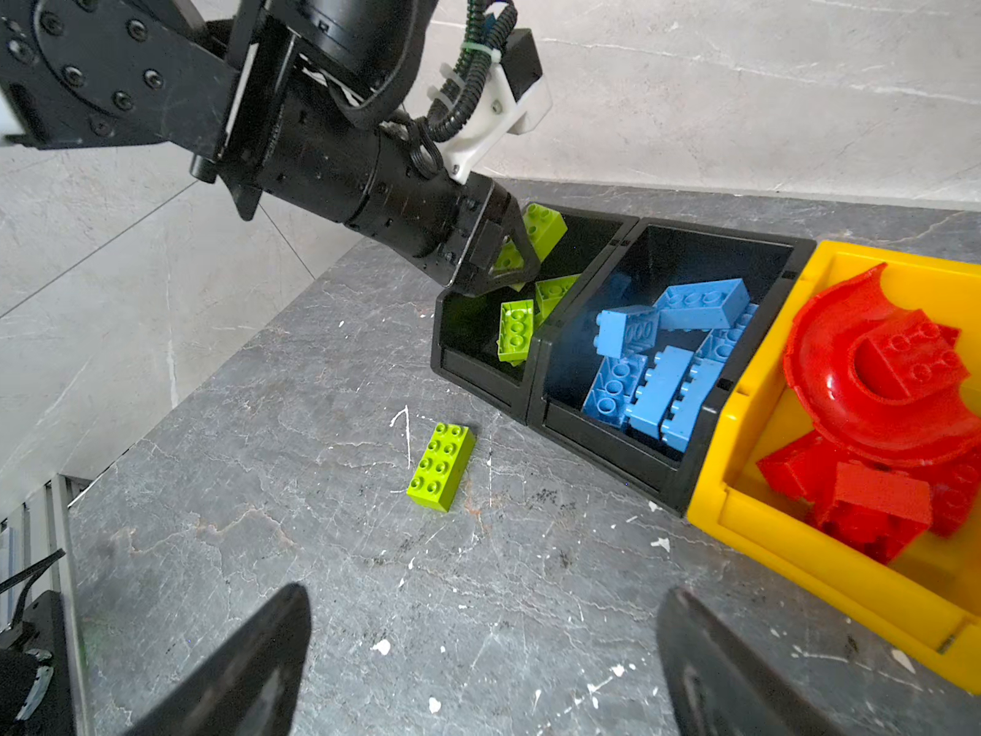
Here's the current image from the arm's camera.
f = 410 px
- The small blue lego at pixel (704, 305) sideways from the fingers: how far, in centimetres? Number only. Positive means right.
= 17.1
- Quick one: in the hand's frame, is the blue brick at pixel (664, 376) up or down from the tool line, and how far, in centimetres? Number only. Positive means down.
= 4.7
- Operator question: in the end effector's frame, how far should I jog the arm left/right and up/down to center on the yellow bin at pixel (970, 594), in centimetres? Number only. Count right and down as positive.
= [23.4, 9.1]
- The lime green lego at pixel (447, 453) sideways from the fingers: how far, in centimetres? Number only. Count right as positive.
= -2.7
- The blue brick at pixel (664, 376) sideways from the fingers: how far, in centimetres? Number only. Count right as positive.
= 12.9
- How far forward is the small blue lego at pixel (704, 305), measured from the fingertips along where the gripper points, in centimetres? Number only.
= 23.5
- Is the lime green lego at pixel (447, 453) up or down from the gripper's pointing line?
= down
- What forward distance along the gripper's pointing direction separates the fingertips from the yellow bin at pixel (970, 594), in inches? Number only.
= 2.6
